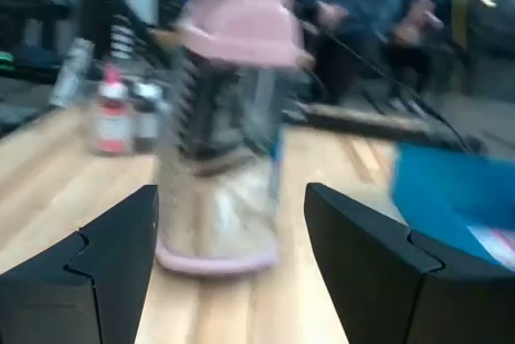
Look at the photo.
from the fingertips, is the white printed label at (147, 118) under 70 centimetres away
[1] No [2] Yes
2
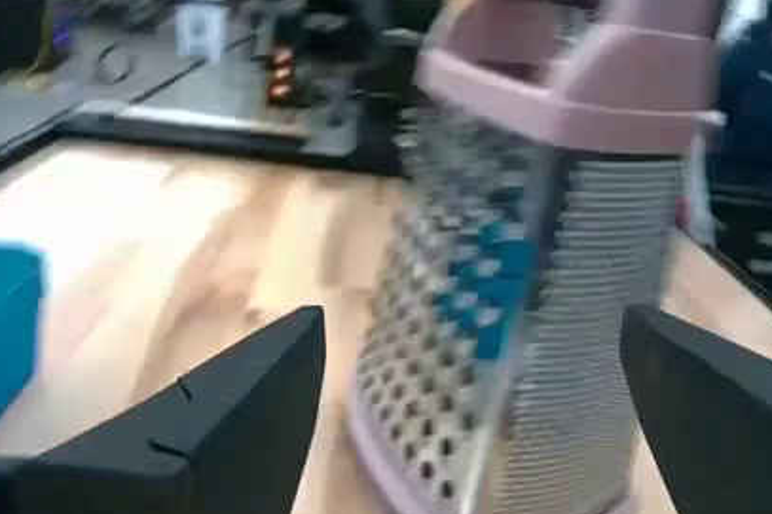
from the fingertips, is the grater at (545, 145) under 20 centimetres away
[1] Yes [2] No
1
